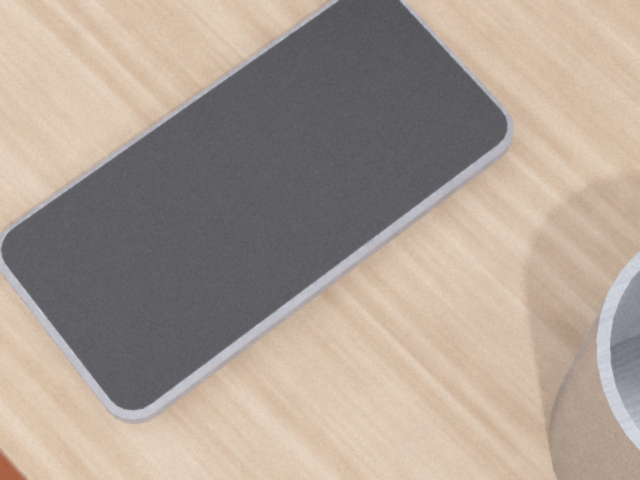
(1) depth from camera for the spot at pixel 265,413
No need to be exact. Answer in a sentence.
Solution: That's 44 cm.
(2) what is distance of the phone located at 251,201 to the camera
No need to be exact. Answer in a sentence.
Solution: The phone located at 251,201 sits about 45 cm away.
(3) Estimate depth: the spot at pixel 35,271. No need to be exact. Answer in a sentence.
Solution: Its depth is about 44 cm.
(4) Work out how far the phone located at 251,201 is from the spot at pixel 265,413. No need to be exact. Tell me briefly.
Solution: About 6 cm.
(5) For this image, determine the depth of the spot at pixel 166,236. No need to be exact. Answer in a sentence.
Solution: The camera is 45 cm from the spot at pixel 166,236.
